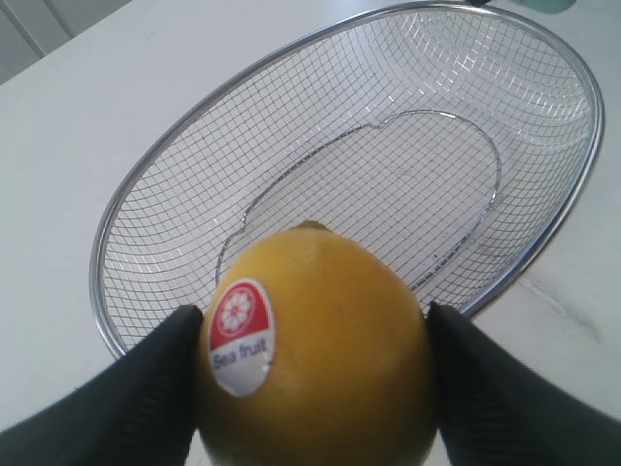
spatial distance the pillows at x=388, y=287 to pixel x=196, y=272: not in this picture
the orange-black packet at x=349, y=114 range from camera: no orange-black packet visible
basket position in the image: x=112, y=210
